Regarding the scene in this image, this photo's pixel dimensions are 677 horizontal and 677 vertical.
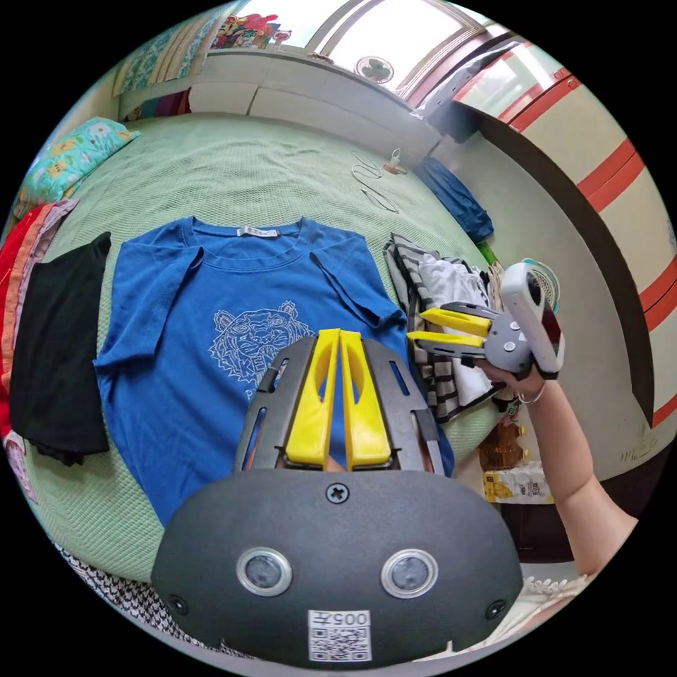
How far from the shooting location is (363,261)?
1.480 ft

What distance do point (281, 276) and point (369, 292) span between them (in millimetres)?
192

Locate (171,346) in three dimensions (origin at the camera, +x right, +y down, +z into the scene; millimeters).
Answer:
(-246, 4, 224)

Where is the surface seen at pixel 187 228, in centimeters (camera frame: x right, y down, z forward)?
(-29.6, -22.2, 27.0)

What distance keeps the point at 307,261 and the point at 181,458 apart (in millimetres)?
408

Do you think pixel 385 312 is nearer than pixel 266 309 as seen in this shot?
No

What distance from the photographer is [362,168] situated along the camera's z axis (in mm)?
835

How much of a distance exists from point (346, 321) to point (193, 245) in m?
0.333

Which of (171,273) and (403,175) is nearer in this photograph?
(171,273)

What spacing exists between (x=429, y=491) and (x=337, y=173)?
3.328 ft

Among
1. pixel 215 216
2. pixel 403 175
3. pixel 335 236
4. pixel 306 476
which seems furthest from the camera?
pixel 403 175

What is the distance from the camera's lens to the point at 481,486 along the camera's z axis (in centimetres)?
123.9

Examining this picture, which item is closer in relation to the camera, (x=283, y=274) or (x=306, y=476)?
(x=306, y=476)

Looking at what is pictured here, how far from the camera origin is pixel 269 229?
374mm

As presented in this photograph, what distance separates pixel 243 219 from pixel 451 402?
2.095 ft

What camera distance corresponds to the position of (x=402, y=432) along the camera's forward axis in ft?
0.228

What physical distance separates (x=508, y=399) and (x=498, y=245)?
4.402 feet

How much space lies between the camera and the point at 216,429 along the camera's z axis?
0.220 meters

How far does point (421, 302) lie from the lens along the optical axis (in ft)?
1.476

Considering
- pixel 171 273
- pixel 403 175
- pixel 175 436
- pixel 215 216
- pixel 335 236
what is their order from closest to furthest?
pixel 175 436 < pixel 171 273 < pixel 215 216 < pixel 335 236 < pixel 403 175

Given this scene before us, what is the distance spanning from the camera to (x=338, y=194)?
0.577m

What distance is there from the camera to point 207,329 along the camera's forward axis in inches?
10.10

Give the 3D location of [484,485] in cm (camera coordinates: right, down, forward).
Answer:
(132.0, 130.0, 123.7)
